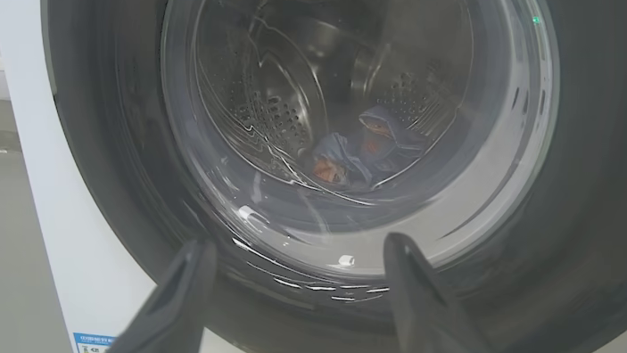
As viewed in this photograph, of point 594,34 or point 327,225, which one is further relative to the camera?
point 327,225

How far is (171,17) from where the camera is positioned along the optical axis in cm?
39.1

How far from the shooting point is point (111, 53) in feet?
1.233

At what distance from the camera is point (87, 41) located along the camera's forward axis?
0.361 meters

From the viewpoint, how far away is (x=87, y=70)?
36.8 centimetres

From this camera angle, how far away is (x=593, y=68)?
355 millimetres

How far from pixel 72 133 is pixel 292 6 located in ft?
0.755

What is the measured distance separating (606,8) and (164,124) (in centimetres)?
38.3

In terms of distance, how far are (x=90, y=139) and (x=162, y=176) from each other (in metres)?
0.071

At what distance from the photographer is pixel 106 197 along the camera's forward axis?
418 millimetres

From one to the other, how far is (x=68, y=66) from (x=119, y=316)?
0.309m

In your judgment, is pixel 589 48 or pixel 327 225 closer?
pixel 589 48

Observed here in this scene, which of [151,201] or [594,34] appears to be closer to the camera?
[594,34]

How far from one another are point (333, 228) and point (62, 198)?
0.944 ft

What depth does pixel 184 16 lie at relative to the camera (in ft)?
1.297

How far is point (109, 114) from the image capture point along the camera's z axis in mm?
391

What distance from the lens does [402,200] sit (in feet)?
1.528

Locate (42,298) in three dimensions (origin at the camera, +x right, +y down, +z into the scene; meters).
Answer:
(-0.491, 0.222, 0.771)

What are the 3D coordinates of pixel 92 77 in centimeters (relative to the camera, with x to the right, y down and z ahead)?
(-18.7, -8.3, 37.3)

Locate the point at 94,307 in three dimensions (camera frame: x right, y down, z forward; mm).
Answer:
(-265, 161, 519)

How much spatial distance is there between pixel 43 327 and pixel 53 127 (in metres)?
0.467
